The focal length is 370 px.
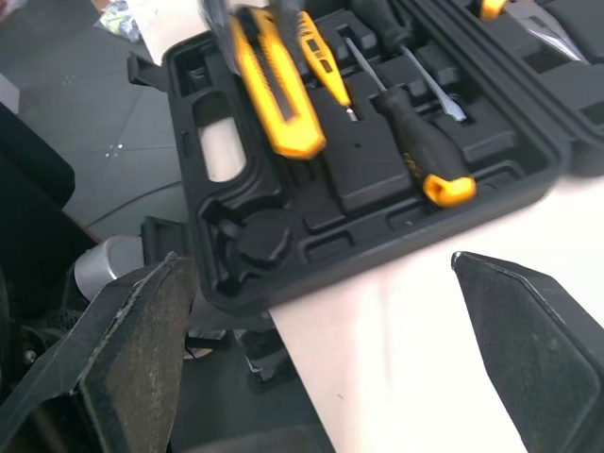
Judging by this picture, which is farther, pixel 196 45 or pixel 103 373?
pixel 196 45

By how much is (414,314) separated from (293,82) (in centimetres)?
13.7

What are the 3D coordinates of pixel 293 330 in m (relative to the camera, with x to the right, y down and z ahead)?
(-0.004, 0.052, 0.185)

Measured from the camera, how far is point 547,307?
0.065 meters

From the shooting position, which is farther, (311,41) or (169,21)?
(169,21)

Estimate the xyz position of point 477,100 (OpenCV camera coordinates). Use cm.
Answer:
(10.0, -7.3, 21.1)

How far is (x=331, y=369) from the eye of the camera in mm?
173

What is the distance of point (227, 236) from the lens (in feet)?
0.673

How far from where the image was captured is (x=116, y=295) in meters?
0.070

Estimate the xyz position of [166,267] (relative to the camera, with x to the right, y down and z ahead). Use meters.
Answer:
(-0.030, 0.009, 0.082)

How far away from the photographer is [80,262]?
0.376 meters

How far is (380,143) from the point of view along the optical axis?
209mm

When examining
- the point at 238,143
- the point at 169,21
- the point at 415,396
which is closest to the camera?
the point at 415,396

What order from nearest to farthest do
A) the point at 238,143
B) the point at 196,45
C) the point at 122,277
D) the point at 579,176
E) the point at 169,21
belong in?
the point at 122,277, the point at 579,176, the point at 238,143, the point at 196,45, the point at 169,21

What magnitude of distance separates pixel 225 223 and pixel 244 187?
0.076ft

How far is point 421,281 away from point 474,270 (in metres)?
0.097

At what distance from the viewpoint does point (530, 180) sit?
17.4 centimetres

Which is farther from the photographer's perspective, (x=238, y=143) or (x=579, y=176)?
(x=238, y=143)

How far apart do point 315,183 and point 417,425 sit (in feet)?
0.429

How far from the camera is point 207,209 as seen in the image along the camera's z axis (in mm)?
206

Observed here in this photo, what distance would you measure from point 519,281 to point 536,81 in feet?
0.575

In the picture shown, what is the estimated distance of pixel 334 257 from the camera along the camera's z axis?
180 mm

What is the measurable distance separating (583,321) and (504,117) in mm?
168
